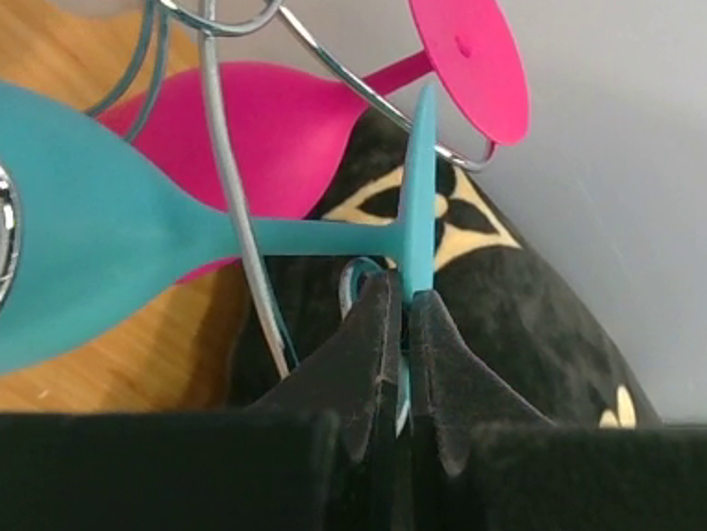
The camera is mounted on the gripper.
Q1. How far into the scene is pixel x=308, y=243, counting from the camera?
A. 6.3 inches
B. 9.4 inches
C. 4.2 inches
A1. A.

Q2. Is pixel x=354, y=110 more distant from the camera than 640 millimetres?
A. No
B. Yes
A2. A.

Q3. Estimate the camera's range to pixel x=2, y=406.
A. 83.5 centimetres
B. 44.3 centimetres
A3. B.

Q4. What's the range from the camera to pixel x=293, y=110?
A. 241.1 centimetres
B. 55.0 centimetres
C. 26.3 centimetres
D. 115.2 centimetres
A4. C.

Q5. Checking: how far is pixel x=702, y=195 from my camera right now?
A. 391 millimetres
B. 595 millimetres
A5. B.

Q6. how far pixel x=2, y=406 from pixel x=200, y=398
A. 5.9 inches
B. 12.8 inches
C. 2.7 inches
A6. A.

